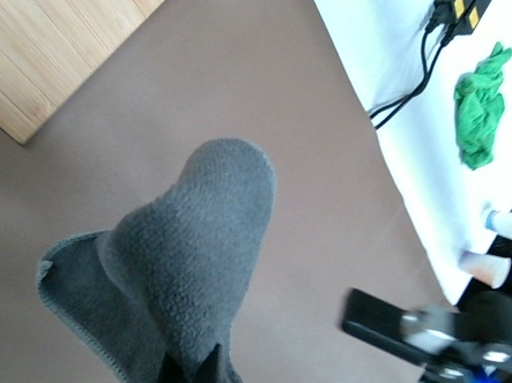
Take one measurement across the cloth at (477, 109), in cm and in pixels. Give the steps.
Actual size: about 21.6 cm
Endpoints: (470, 167), (484, 60)
Size in pixels = sqrt((484 - 470)^2 + (167 - 60)^2) = 108 px
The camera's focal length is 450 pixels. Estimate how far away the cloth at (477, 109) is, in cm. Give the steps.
Distance = focal length * actual size / size in pixels = 450 * 21.6 / 108 = 90.0 cm
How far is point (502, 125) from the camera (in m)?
1.031
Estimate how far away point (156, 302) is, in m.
0.140
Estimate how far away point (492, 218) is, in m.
1.088
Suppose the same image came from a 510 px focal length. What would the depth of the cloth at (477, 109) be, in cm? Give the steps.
Distance = focal length * actual size / size in pixels = 510 * 21.6 / 108 = 102.0 cm
